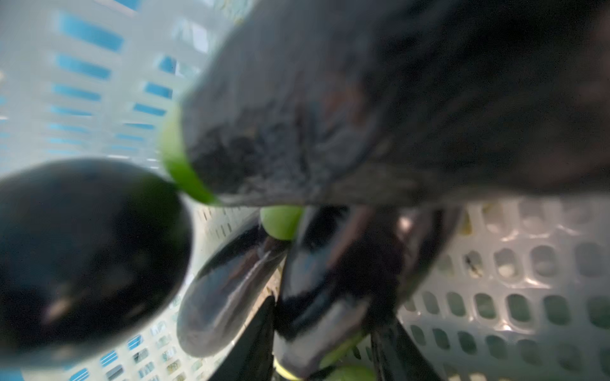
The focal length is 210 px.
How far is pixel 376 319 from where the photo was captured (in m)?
0.070

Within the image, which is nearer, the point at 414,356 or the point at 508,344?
the point at 414,356

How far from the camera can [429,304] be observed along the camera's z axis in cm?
9.9

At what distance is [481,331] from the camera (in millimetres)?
89

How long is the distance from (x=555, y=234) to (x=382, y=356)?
0.067 meters

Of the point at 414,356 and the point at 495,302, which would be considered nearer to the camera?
the point at 414,356

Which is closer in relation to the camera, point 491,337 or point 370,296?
point 370,296

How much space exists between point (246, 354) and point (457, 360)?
0.313 feet

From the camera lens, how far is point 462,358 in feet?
0.313

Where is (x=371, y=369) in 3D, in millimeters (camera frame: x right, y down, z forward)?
(33, 103, 129)

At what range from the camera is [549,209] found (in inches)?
2.62

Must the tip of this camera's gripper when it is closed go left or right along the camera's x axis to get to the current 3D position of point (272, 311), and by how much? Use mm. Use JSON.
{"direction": "left", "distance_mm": 18}

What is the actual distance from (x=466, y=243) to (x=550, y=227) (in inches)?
0.96

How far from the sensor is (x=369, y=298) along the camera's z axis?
67 millimetres

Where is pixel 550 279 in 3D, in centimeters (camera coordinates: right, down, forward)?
(7.8, 2.9, 7.1)

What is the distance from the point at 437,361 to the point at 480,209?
7.4 cm

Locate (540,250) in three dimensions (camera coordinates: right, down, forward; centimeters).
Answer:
(7.4, 2.0, 7.0)

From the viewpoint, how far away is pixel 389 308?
0.226 feet

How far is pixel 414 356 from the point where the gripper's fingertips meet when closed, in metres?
0.043

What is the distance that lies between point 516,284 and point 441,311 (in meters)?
0.031

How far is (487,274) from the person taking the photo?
83mm

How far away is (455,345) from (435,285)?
0.027 meters

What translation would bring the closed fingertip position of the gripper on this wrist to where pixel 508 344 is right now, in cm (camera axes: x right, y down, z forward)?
(7.5, 0.8, -1.1)

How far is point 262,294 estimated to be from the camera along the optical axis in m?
0.144
